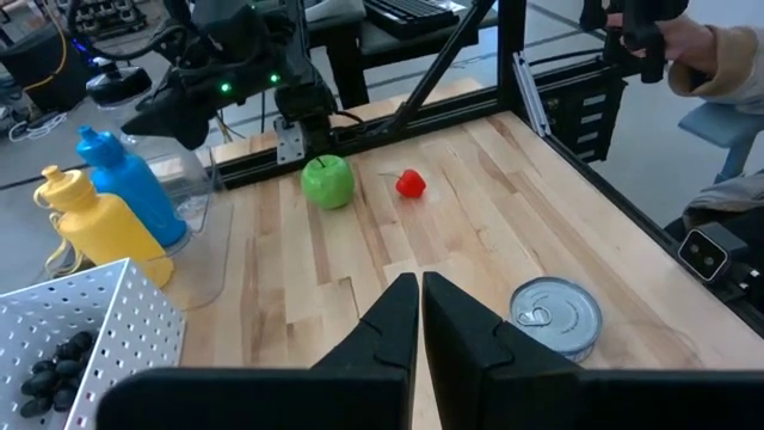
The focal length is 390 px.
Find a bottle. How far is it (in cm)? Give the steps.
Location: (123, 177)
Edge pixels: (81, 142), (185, 231)
Apparent size = √((185 - 81)² + (231 - 142)²) = 137 px
Physical size ≈ 18.4 cm
Depth = focal length × physical size / apparent size = 390 × 18.4 / 137 = 52.4 cm
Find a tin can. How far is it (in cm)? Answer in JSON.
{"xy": [555, 312], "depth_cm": 38.3}
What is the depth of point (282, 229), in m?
0.59
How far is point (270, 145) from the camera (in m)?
0.77
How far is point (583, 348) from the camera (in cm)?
34.9
